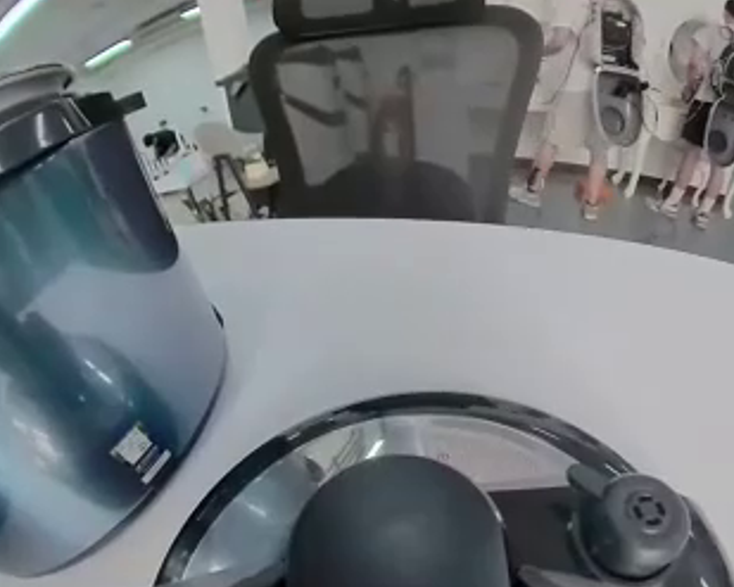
In this picture, how far from the camera is the point at 457,312, in inches?
10.4 inches.

Where along the depth axis is the point at 554,217, counting from the camera, in inches?
That's 90.6 inches.

What's the z-distance of the point at 226,86 from the camera, in inches?
I'd say 86.4 inches.

Of the point at 184,165 and the point at 471,533, which one is farther from the camera?
It's the point at 184,165.

